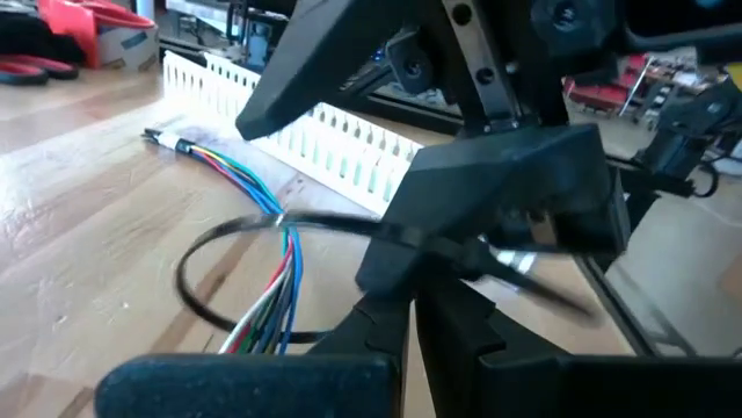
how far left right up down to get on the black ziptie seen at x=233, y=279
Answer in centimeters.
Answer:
Left: 8.3 cm, down: 4.3 cm.
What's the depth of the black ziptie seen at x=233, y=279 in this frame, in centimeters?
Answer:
Around 19.4 cm.
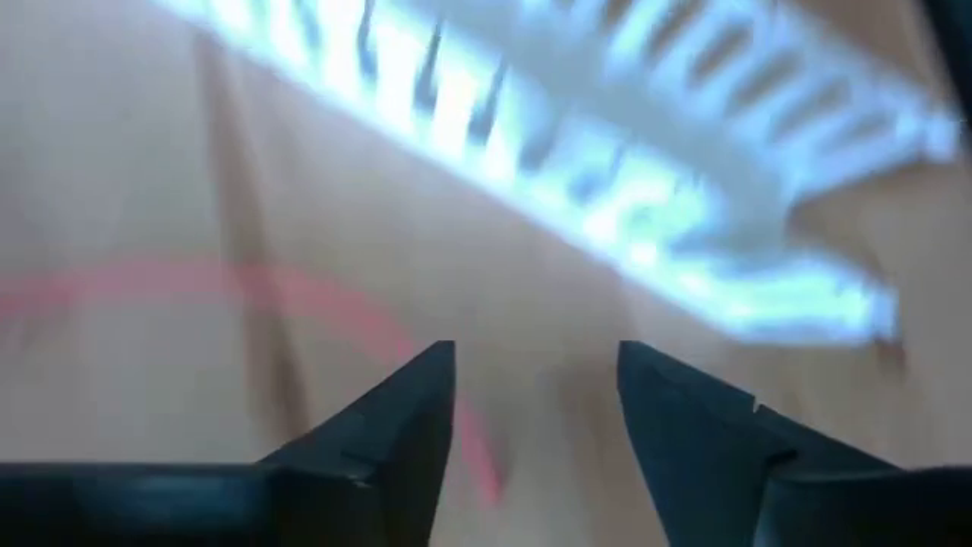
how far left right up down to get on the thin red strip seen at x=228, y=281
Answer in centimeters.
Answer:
Left: 7.3 cm, up: 1.4 cm.
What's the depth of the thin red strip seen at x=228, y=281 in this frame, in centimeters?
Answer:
Around 11.9 cm.
